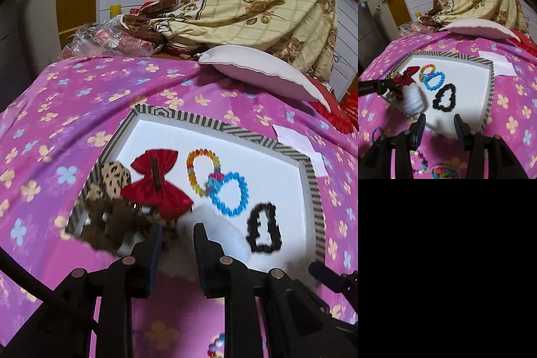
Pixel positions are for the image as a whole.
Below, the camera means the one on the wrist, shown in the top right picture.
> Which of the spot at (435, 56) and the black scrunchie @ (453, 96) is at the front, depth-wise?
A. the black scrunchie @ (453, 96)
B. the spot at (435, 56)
A
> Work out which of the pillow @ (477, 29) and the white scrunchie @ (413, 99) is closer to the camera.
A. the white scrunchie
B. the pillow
A
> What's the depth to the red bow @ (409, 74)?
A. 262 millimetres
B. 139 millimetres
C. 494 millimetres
A
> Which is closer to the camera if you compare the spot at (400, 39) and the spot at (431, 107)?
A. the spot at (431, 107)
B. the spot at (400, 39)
A
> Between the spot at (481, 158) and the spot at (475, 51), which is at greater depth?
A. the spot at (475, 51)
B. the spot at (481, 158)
A
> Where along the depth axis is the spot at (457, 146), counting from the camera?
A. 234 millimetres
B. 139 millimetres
B
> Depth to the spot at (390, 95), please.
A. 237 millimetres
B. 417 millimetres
A
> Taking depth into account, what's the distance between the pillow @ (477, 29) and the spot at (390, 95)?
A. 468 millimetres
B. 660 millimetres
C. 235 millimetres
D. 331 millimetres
A
